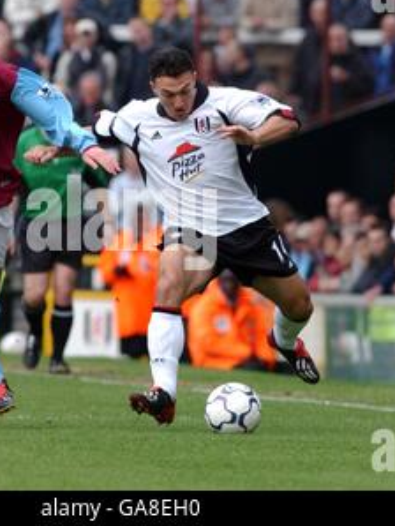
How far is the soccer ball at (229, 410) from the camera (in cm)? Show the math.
Opposite edges: (204, 407), (261, 407)
Real size ≈ 30.1 cm
Apparent size = 261 − 204 = 57 px
Focal length ≈ 2250 px
Depth = focal length × real size / apparent size = 2250 × 30.1 / 57 = 1188.2 cm
